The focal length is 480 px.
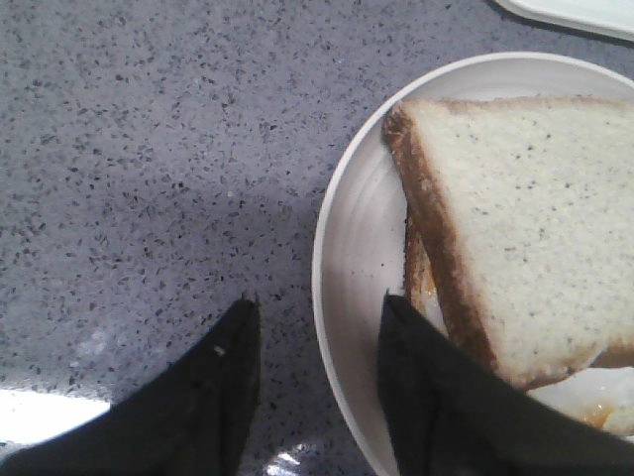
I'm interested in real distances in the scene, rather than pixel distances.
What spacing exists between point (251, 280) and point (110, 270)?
2.08 inches

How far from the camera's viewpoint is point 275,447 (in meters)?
0.179

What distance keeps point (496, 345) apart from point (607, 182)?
8.6 cm

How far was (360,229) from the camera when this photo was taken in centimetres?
19.7

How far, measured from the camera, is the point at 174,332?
183 millimetres

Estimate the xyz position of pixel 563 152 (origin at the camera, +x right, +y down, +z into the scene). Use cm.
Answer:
(9.4, -2.4, 18.7)

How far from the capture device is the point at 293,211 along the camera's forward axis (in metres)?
0.202

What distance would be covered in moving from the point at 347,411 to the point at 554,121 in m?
0.136

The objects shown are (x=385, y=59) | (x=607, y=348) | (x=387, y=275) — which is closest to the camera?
(x=607, y=348)

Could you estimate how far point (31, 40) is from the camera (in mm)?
202

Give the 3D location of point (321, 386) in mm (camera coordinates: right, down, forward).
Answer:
(1, 65, 187)

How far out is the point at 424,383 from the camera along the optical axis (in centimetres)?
8.3

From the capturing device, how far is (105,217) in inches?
7.44

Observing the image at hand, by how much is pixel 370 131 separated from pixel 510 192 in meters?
0.056

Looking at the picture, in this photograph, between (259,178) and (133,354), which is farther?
(259,178)

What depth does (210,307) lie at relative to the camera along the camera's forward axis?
0.187 m

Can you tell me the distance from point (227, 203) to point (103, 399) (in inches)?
3.29

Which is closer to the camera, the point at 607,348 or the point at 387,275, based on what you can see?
the point at 607,348

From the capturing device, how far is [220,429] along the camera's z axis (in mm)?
82

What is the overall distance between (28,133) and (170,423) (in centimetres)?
16.7

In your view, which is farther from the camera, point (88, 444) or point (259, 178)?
point (259, 178)

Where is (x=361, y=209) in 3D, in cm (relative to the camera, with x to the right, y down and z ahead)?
(1.8, -0.3, 19.7)

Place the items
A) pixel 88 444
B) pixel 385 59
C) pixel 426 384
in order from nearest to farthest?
pixel 88 444 < pixel 426 384 < pixel 385 59
